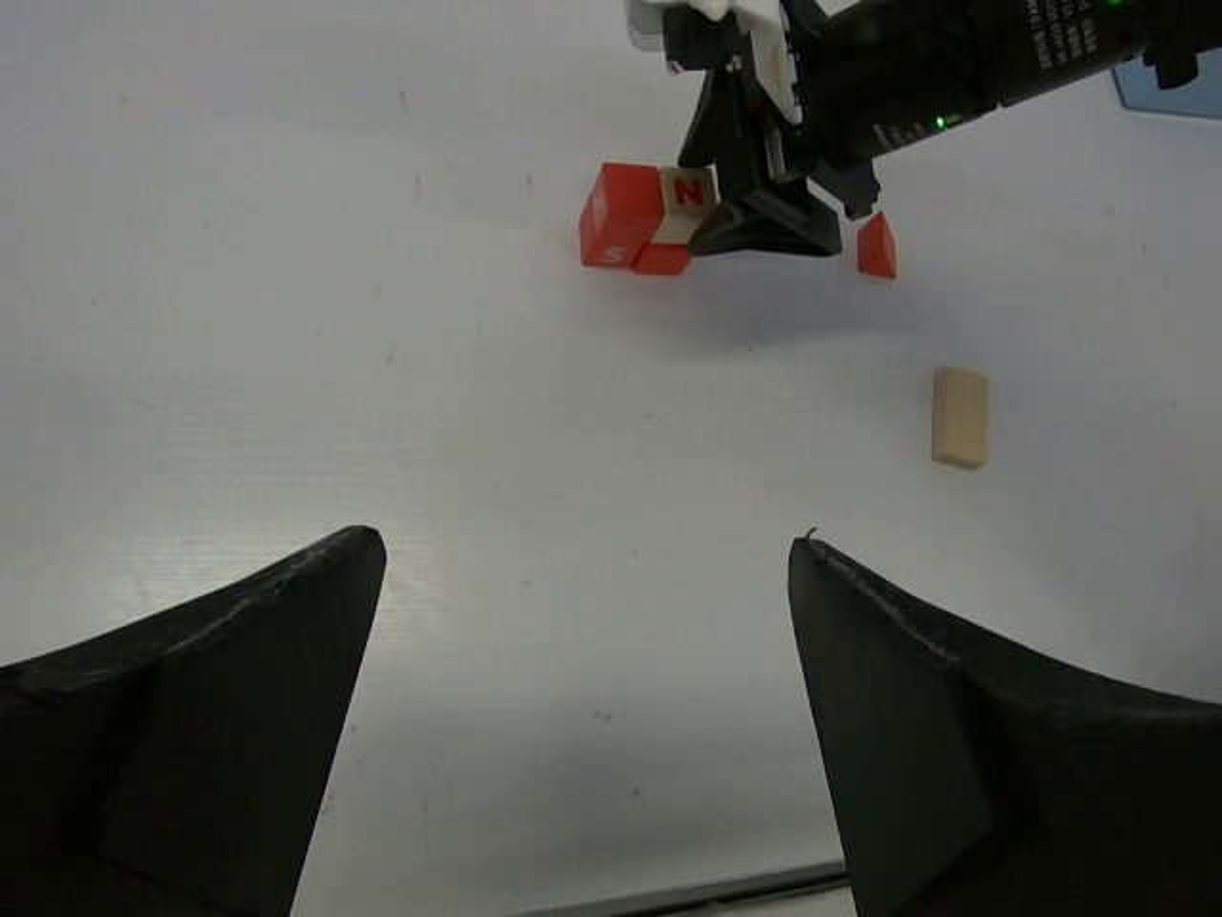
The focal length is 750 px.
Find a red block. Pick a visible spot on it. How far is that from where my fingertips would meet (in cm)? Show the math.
Where the fingertips would meet: pixel (580, 549), depth ≈ 14.9 cm
Red block: pixel (659, 258), depth ≈ 42.4 cm
Ahead = object depth - fingertip depth = 42.4 - 14.9 = 27.5 cm
Right of the fingertips ≈ 3.4 cm
Down from the fingertips ≈ -13.3 cm
Distance = sqrt(ahead^2 + right^2 + down^2) = sqrt(27.5^2 + 3.4^2 + (-13.3)^2) = 30.7 cm
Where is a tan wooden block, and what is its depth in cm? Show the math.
Position in the image: (961, 390)
Opposite edges: (960, 369), (960, 467)
Size in the image = 467 - 369 = 98 px
Physical size ≈ 6.2 cm
Depth = focal length * physical size / size in the image = 750 * 6.2 / 98 = 47.4 cm
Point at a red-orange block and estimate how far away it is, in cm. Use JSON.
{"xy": [621, 218], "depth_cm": 38.4}
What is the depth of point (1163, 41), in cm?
23.3
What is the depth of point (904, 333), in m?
0.476
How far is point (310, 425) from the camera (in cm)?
37.1
